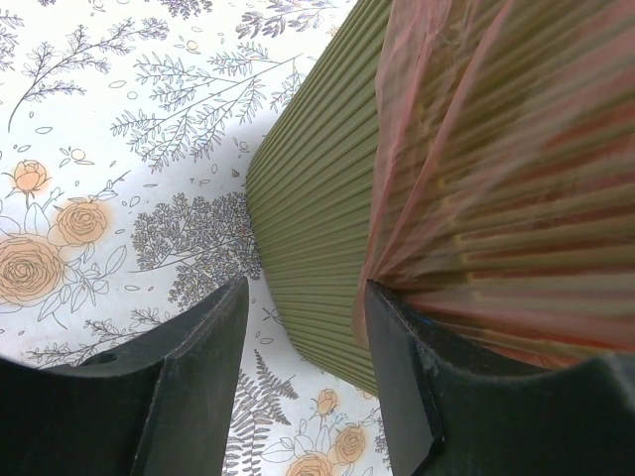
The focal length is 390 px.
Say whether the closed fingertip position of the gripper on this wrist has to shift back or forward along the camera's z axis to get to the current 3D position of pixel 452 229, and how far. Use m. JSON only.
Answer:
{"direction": "back", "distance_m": 0.029}

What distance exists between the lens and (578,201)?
88mm

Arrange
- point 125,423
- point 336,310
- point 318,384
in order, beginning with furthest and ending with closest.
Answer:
point 318,384, point 336,310, point 125,423

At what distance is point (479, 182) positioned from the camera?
0.111 metres

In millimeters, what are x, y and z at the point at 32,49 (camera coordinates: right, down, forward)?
(-176, -122, 243)

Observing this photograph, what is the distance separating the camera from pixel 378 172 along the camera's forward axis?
0.471ft

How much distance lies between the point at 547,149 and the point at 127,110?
0.843 ft

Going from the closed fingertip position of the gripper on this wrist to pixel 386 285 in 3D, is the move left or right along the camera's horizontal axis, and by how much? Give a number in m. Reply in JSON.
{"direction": "right", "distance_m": 0.030}

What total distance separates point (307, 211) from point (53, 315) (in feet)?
0.538

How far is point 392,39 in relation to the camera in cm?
13.0

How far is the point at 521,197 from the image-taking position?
0.101 m

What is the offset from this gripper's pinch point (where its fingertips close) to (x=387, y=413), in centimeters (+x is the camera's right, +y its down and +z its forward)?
(2.3, 3.1, -4.0)

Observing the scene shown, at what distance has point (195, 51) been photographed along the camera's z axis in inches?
11.41

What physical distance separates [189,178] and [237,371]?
0.180m

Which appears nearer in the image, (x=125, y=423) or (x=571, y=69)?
(x=125, y=423)

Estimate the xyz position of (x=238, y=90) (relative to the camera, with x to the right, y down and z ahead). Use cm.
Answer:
(-5.5, -11.7, 30.0)

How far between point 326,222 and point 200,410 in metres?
0.120

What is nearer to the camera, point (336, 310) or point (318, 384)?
point (336, 310)

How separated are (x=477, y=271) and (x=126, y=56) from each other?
0.889 feet

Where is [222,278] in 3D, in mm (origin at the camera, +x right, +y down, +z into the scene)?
(-61, 26, 275)

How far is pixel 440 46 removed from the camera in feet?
0.369

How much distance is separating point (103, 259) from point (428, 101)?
0.215 meters

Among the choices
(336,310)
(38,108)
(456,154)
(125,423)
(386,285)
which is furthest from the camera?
(38,108)

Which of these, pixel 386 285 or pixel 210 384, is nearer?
pixel 210 384

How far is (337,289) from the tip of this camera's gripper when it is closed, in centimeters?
5.6

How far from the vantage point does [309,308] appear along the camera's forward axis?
238 mm

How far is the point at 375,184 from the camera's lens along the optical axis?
147 millimetres
